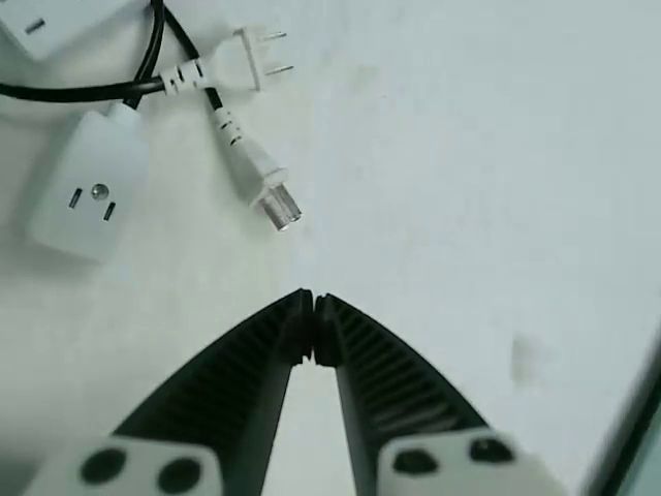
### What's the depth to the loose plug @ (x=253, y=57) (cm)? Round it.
18 cm

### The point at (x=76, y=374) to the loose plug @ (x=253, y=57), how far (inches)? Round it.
6 in

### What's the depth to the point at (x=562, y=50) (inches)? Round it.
9 in

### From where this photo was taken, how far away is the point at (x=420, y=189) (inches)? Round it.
9 in

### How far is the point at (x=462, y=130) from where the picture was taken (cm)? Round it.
22 cm

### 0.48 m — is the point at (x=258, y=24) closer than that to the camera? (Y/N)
Y

